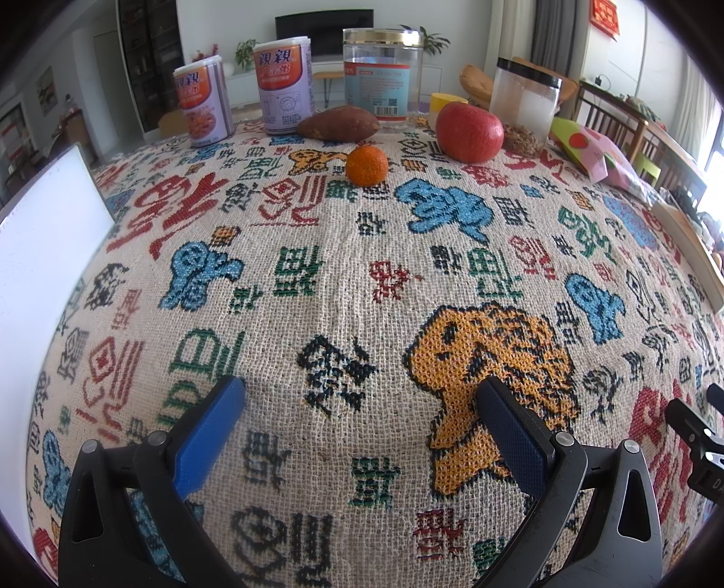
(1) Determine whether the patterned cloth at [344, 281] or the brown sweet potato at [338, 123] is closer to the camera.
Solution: the patterned cloth
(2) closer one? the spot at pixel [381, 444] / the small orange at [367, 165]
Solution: the spot at pixel [381, 444]
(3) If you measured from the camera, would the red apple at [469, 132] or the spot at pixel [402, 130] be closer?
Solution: the red apple at [469, 132]
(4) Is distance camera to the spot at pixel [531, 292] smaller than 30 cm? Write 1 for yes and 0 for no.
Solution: 1
